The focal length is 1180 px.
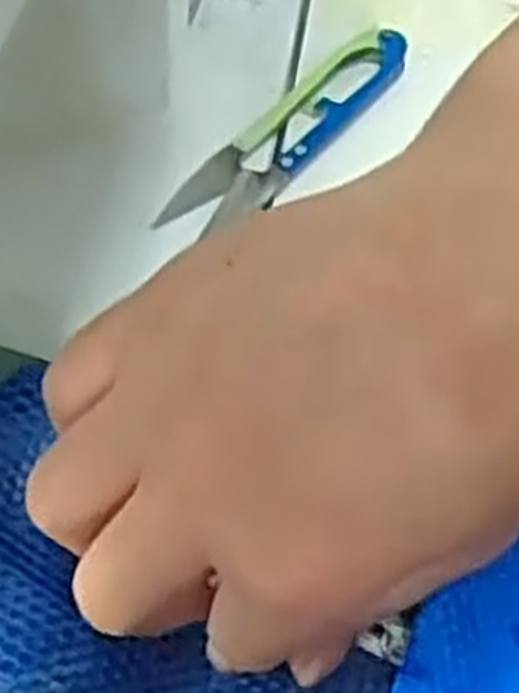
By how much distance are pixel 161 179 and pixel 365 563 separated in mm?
219

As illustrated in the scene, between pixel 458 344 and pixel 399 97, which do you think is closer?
pixel 458 344

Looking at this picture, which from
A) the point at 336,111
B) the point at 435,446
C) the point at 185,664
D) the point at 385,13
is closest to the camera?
the point at 435,446

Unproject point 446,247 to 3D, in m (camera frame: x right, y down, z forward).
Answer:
(0.033, -0.017, 0.205)

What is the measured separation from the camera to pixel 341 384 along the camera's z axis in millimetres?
207

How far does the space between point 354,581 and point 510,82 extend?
9.3cm

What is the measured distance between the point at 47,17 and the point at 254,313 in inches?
6.30

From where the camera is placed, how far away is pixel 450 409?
0.20 m

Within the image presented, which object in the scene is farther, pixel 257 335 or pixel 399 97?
pixel 399 97

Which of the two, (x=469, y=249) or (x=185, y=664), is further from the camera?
(x=185, y=664)

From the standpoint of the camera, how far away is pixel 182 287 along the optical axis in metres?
0.23

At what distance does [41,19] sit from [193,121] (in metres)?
0.08

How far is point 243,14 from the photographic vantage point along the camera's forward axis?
43.8 centimetres

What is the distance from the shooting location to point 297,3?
444 mm

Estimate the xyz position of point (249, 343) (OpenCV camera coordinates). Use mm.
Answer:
(-2, -1, 215)

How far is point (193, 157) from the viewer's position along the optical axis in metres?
0.40

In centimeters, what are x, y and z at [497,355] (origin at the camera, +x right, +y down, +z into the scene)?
(4.1, 0.2, 20.2)

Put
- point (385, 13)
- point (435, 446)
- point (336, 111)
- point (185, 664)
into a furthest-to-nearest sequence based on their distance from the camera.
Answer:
point (385, 13) → point (336, 111) → point (185, 664) → point (435, 446)

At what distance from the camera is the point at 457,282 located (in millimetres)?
204

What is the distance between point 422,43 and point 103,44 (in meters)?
0.14

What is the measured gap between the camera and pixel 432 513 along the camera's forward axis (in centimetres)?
20.1

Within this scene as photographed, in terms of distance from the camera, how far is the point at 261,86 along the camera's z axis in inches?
16.23
